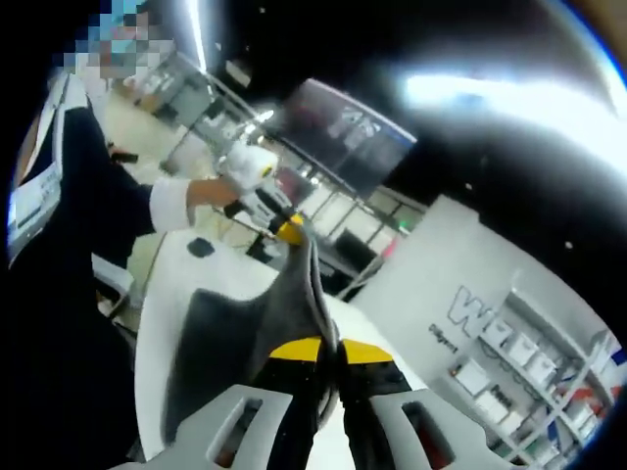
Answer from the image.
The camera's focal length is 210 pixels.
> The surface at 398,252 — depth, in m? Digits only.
3.023
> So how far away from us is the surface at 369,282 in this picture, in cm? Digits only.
308.9
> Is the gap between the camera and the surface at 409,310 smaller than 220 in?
yes
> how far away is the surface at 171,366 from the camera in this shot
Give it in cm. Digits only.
19.9
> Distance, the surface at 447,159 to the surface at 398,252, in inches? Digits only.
62.0
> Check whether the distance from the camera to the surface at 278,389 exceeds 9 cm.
no
